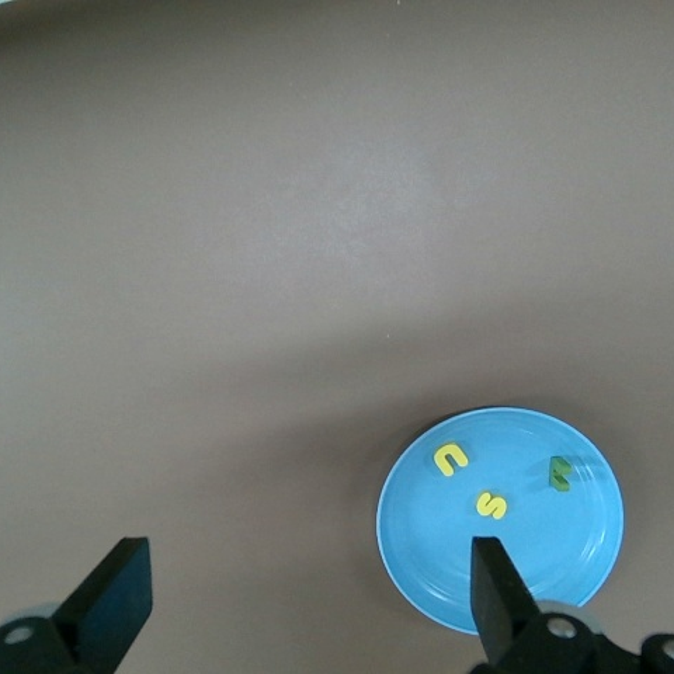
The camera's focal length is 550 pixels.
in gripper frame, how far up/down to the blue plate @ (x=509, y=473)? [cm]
7.1 cm down.

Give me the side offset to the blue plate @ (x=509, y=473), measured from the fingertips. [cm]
14.4 cm right.

